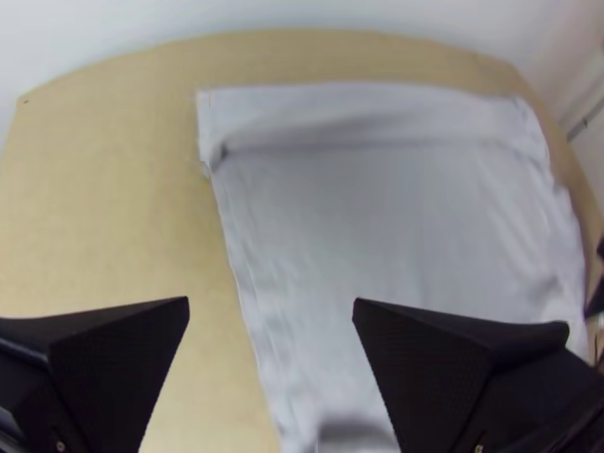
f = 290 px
1. Along the viewing direction, how far away is pixel (x=199, y=77)? Answer in millimeters. Roughly is fine.
314
2. What's the extra depth of pixel (x=248, y=28) beyond pixel (x=309, y=101)? Answer in millimeters. Roughly is fine.
72
3. From where this photo was taken, how far away is pixel (x=197, y=346)? Answer in millimeters. Roughly is fine.
203
4. What's the range from the camera to pixel (x=466, y=94)? Answer in millimeters. Roughly is fine.
435
5. How far into the scene is pixel (x=236, y=164), counting from the camera? Answer in millimeters. Roughly is fine.
272
6. is the camera less than 420mm away from pixel (x=226, y=350)
Return a boolean.
true
